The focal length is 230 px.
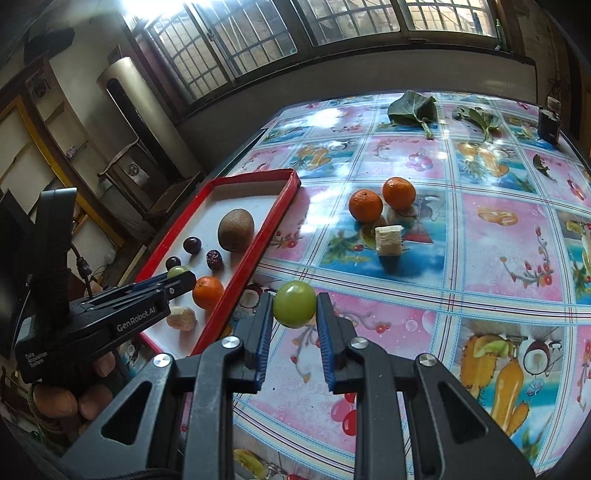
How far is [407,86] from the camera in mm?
883

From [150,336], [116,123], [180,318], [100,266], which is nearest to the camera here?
[180,318]

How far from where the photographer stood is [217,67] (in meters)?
1.378

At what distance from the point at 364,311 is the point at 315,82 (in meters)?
1.356

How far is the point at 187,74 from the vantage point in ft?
4.902

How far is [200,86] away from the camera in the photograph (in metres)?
1.587

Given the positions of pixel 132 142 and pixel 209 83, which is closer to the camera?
pixel 132 142

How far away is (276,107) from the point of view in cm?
131.3

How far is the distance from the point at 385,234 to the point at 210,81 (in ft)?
6.860

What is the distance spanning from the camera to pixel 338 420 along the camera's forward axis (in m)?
0.127

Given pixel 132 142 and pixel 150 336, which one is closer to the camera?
pixel 150 336

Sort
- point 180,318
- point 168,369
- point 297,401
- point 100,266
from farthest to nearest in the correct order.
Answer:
point 100,266 → point 180,318 → point 297,401 → point 168,369

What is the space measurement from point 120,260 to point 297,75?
1864 millimetres

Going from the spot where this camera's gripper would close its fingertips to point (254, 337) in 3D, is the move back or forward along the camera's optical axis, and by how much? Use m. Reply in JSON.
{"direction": "back", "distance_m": 0.048}

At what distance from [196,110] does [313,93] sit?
1.017 m

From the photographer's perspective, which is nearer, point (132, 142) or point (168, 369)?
point (168, 369)

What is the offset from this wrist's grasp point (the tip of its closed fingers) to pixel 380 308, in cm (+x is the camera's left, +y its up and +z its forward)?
(-7.2, -1.8, 4.5)

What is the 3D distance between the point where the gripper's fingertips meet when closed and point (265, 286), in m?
0.112

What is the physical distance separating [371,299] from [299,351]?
0.075 meters

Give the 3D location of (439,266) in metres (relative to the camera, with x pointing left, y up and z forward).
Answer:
(-0.131, -0.020, 0.174)

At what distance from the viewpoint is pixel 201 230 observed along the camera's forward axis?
1.176 feet

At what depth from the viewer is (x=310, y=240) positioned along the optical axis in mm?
256

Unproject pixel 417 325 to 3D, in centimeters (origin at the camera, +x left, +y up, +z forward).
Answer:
(-9.8, -6.5, 15.1)

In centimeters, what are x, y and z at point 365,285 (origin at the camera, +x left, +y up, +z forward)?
(-6.5, -3.8, 19.4)

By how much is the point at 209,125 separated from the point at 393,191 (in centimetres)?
184.8

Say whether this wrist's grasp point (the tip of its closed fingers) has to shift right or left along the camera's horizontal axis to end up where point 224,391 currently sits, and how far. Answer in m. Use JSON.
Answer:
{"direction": "left", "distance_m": 0.021}

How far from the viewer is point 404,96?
15.24 inches
